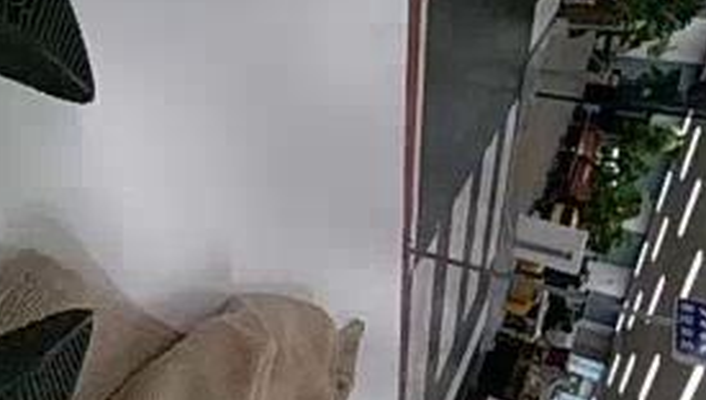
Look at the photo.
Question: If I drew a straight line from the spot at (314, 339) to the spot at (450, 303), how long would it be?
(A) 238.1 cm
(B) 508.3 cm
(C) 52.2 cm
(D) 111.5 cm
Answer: B

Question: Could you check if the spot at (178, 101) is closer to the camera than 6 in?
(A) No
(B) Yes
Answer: A

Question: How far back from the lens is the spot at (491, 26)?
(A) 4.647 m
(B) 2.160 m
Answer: A

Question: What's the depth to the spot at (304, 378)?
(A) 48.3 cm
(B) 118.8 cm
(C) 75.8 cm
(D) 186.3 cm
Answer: A

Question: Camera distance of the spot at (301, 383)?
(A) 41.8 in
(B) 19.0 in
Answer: B

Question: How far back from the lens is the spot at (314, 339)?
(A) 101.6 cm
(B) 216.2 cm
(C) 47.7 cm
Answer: C

